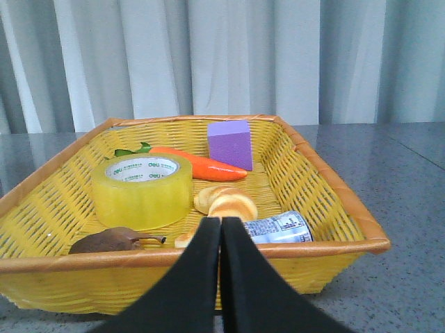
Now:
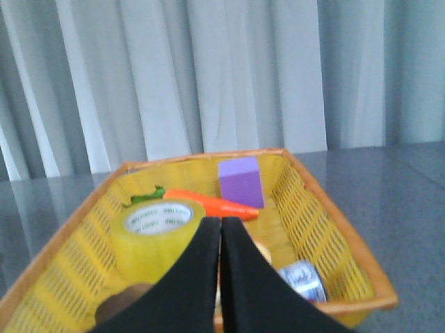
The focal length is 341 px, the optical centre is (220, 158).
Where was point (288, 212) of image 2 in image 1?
[276, 174]
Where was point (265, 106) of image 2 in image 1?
[260, 75]
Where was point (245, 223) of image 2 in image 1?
[232, 183]
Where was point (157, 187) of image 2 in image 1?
[143, 143]
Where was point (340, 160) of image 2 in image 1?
[331, 134]
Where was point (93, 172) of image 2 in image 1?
[77, 130]
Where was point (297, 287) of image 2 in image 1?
[284, 234]
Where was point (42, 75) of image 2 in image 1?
[27, 25]
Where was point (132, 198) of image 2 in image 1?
[116, 151]
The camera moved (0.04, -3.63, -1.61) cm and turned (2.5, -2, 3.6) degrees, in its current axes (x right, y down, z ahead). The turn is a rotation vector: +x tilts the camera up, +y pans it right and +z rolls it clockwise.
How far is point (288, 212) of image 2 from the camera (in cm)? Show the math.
In image 1: (276, 174)
Lens distortion: small
Without the rotation = (276, 174) rotated by (-2.5, 2, -3.6) degrees = (290, 185)
Parallax in y = 185 - 212 = -27 px
Pixels from centre = 185 - 158 = 27 px
Depth = (focal length · move down - pixels from centre · move ahead) / parallax = (341 · (-3.63) - 27 · (-1.61)) / (-27) = (-1237.83 - (-43.47)) / (-27) = -1194.36 / (-27) = 44.2 cm
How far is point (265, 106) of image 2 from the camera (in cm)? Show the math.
In image 1: (260, 75)
Lens distortion: small
Without the rotation = (260, 75) rotated by (-2.5, 2, -3.6) degrees = (267, 88)
Parallax in y = 88 - 106 = -18 px
Pixels from centre = 88 - 158 = -70 px
Depth = (focal length · move down - pixels from centre · move ahead) / parallax = (341 · (-3.63) - (-70) · (-1.61)) / (-18) = (-1237.83 - 112.7) / (-18) = -1350.53 / (-18) = 75.0 cm
